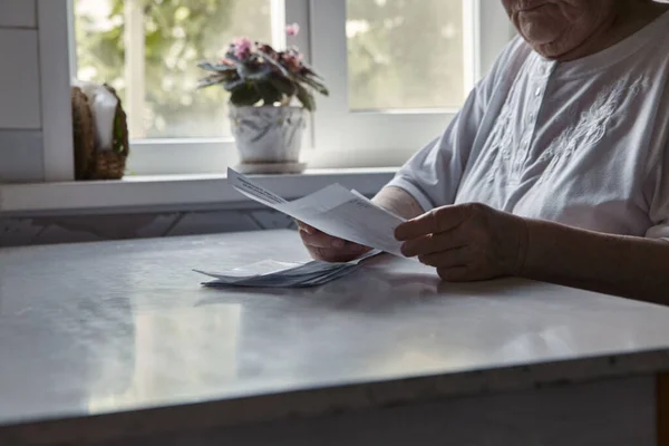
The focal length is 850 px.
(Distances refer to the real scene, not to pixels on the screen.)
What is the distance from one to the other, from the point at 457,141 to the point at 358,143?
1.77 ft

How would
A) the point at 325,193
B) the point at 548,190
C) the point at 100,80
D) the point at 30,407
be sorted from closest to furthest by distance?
the point at 30,407 → the point at 325,193 → the point at 548,190 → the point at 100,80

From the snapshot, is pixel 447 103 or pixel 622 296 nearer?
pixel 622 296

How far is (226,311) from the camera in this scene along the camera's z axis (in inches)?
34.1

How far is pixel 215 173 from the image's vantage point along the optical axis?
79.1 inches

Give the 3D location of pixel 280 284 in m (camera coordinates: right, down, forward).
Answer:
(-0.06, 0.07, 1.01)

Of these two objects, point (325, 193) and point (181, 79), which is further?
point (181, 79)

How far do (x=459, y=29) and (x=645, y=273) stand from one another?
1.32 m

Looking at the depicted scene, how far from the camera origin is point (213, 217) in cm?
182

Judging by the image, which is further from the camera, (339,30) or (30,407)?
(339,30)

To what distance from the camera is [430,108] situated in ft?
7.39

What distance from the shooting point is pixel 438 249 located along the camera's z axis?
1039 millimetres

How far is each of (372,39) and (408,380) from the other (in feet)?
5.53

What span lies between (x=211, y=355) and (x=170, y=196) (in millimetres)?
1123

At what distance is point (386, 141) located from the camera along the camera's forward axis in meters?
2.15

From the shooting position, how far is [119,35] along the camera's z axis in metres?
2.00

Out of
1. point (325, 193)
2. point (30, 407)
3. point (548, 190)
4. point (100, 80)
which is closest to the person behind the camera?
point (30, 407)

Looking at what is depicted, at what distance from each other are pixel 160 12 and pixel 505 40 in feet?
2.91

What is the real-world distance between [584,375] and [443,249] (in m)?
0.43

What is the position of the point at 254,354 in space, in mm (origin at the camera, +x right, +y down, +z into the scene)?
(-63, 103, 668)

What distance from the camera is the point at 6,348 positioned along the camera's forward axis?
2.34ft

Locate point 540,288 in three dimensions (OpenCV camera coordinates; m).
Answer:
(0.24, 0.08, 0.97)

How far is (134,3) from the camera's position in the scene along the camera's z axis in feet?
6.61
